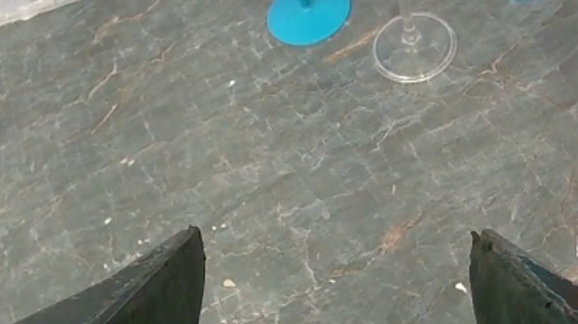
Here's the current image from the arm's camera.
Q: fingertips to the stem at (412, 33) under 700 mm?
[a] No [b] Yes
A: b
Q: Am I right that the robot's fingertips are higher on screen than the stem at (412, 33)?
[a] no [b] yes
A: a
